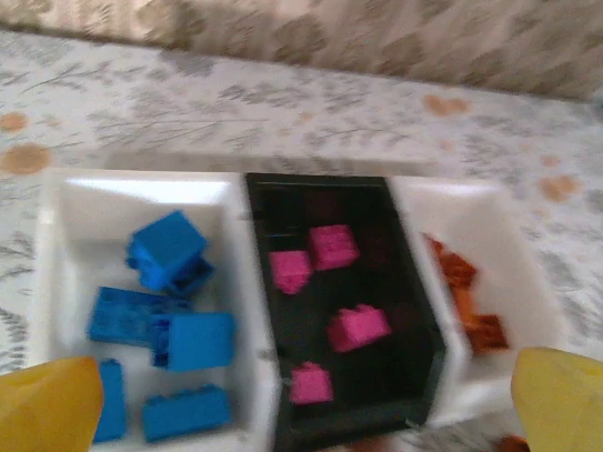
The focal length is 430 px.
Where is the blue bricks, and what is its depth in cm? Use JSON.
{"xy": [169, 252], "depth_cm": 27.5}
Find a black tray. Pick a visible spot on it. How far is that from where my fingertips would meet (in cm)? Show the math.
Where the fingertips would meet: at (305, 374), depth: about 9.4 cm
Black tray: at (382, 228), depth: about 33.4 cm
Forward = object depth - fingertip depth = 33.4 - 9.4 = 24.0 cm
Right of the fingertips: about 6.4 cm
Down from the fingertips: about -2.5 cm
Total distance = sqrt(forward^2 + right^2 + down^2) = sqrt(24.0^2 + 6.4^2 + (-2.5)^2) = 25.0 cm
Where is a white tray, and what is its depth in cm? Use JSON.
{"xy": [88, 210], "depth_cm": 28.7}
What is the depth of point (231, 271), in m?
0.281
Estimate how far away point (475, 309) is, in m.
0.398
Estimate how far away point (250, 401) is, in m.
0.244
